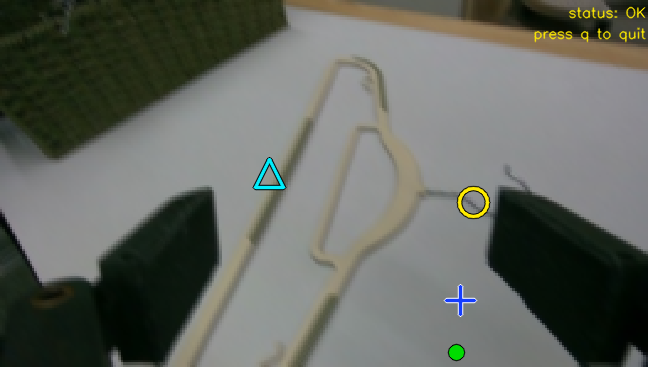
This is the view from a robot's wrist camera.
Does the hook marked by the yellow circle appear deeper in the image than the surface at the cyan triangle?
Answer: Nope
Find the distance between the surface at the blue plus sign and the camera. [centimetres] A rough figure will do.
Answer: 20
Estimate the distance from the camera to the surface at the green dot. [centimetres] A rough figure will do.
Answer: 18
